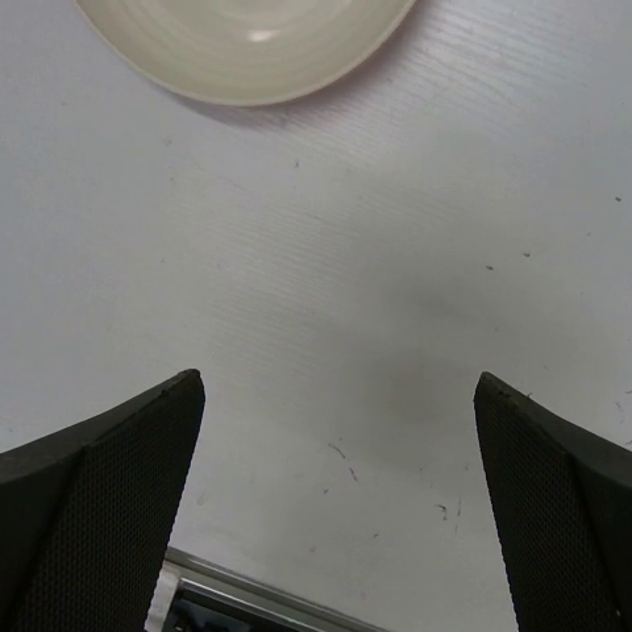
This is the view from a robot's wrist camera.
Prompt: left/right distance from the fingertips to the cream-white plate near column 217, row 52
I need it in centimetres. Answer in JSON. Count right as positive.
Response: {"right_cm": -7.2}

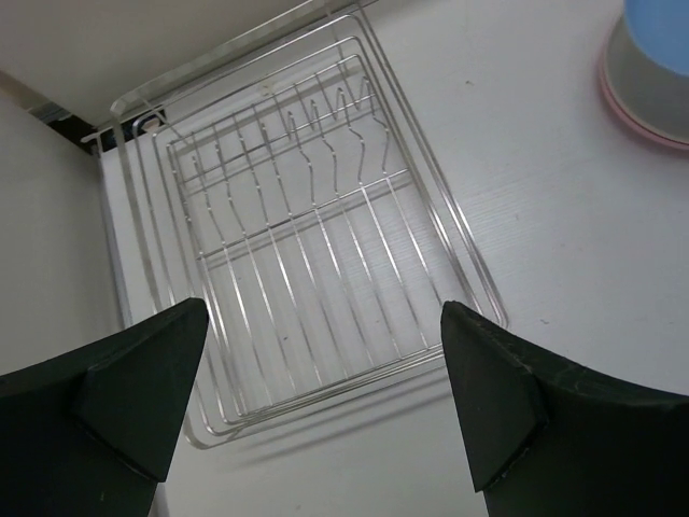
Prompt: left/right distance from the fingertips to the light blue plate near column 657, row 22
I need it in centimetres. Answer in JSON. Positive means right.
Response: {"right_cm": 28.5}

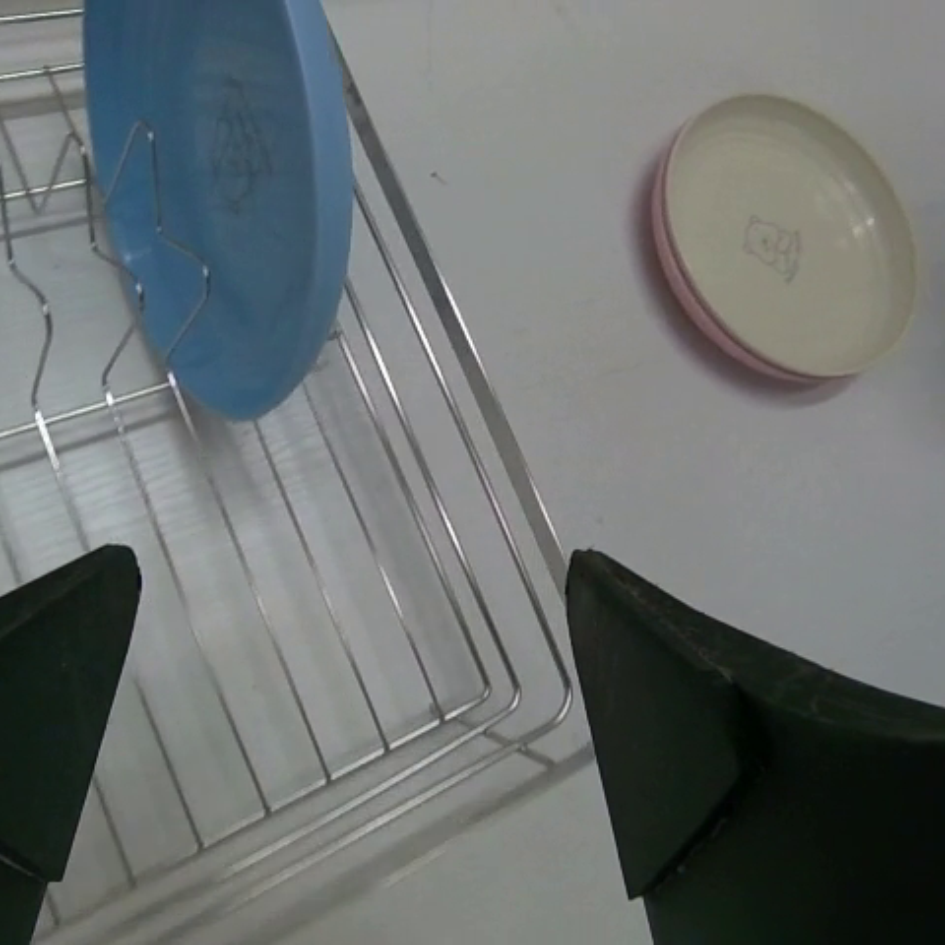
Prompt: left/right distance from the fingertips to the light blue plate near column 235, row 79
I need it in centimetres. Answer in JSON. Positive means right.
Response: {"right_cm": -4.5}

